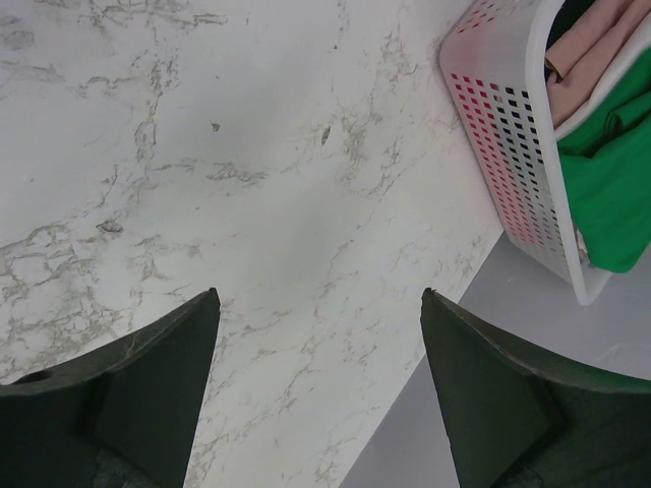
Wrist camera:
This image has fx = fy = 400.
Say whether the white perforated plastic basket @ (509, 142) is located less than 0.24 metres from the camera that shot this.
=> no
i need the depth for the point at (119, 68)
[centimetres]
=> 19.7 centimetres
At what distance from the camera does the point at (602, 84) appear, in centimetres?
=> 27.2 centimetres
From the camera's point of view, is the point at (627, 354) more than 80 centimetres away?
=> no
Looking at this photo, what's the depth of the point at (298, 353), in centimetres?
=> 33.2 centimetres
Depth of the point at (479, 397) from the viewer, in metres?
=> 0.093 metres
